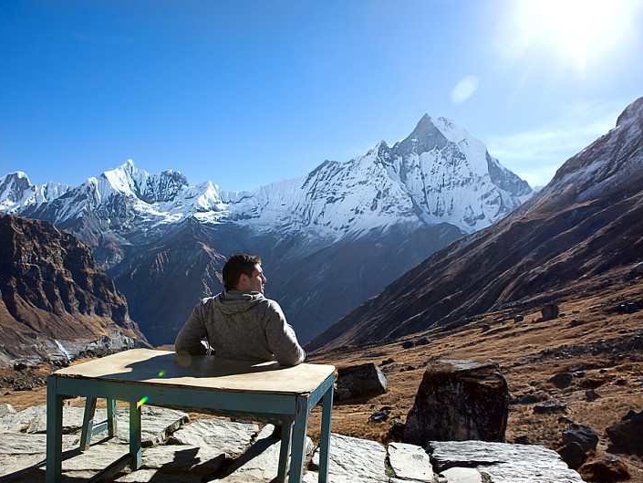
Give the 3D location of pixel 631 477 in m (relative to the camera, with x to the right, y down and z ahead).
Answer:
(4.41, 3.37, 6.52)

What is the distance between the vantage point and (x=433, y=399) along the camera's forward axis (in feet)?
29.2

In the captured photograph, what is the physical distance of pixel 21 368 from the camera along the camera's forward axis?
22.0m

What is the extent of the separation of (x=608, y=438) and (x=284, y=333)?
775cm

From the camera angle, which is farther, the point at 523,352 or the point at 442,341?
the point at 442,341

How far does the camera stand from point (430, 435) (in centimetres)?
863

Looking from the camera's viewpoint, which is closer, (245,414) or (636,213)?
(245,414)

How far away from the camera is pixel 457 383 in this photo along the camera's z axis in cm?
881

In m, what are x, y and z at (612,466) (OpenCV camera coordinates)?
(4.20, 3.25, 6.61)

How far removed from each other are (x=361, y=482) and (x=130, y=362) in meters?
2.65

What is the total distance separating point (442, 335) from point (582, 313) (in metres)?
17.4

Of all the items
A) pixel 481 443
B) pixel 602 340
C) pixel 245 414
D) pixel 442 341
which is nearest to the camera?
pixel 245 414

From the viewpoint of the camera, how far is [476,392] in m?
8.53

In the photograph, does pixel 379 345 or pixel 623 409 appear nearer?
pixel 623 409

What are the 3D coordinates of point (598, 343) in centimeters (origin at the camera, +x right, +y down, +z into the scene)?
(1249, 462, 2061)

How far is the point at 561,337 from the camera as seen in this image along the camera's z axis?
28.0m

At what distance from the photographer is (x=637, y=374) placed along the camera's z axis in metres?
13.4

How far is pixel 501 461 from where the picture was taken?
5.38m

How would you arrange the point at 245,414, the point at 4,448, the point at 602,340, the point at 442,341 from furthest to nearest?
the point at 442,341, the point at 602,340, the point at 4,448, the point at 245,414

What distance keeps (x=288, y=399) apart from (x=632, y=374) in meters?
14.3

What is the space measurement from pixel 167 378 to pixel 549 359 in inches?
808

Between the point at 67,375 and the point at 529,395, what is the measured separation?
1239cm

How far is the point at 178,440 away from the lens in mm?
5545
